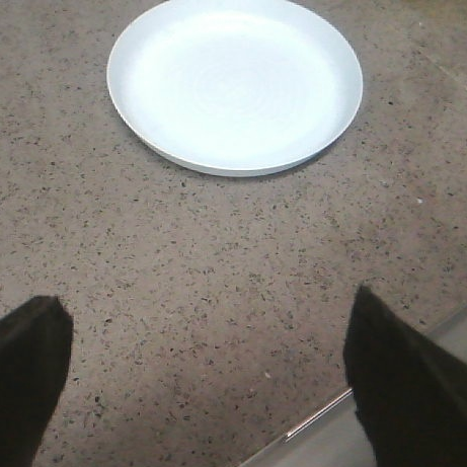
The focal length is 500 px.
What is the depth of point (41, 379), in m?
0.097
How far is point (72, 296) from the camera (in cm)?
28.5
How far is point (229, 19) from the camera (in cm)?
41.1
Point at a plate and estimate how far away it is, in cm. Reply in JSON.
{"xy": [239, 88], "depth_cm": 37.3}
